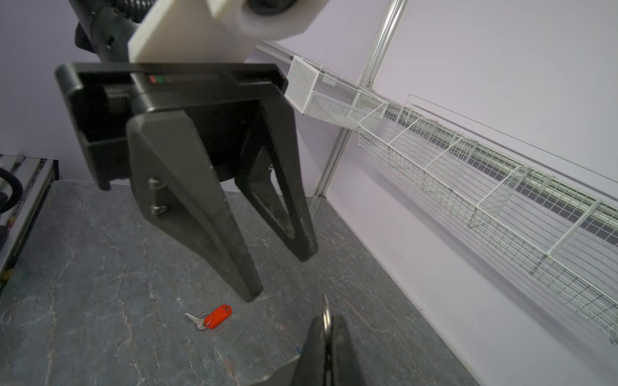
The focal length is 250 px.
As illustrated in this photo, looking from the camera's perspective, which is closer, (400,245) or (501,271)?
(501,271)

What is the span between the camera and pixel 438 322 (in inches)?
22.92

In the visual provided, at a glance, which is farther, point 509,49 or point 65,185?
point 65,185

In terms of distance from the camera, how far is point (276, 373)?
14.78 inches

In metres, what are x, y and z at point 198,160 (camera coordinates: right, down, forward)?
(-0.046, -0.013, 0.107)

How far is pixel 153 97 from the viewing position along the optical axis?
107 mm

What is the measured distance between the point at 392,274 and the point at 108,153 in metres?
0.694

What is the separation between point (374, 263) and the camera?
0.704 metres

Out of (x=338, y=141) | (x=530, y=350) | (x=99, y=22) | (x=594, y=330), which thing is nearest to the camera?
(x=99, y=22)

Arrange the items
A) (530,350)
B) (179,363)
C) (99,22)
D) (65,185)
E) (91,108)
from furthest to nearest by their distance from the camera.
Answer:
1. (65,185)
2. (530,350)
3. (179,363)
4. (99,22)
5. (91,108)

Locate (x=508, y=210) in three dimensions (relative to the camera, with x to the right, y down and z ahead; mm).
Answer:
(416, 35, 484)

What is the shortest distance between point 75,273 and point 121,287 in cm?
6.6

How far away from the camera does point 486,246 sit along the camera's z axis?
20.78 inches

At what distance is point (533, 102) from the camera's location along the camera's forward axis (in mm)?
455

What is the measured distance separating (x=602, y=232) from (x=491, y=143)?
227mm

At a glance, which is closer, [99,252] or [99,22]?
[99,22]

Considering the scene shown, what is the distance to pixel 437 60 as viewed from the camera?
62.0 cm

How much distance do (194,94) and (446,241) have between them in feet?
2.111

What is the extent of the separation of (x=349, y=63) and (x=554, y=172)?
598 millimetres

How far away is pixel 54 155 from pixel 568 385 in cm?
110.9

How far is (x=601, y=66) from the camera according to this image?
0.386 m

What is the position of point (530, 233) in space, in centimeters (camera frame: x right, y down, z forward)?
(43.4, 7.5, 45.2)

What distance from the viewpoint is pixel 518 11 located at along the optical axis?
48.8 cm
